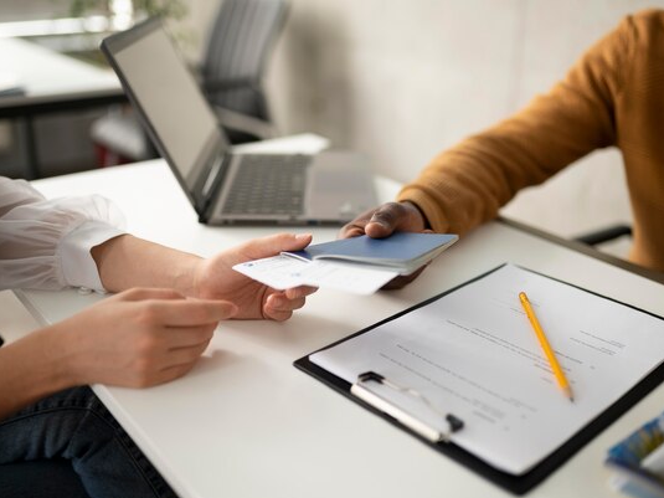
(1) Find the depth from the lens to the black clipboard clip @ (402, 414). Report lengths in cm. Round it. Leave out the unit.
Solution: 90
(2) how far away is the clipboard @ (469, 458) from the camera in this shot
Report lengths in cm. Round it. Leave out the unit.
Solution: 86
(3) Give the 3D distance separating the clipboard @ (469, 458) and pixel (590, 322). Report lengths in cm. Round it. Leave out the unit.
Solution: 26
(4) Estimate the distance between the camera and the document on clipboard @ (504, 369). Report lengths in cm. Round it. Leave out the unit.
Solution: 96
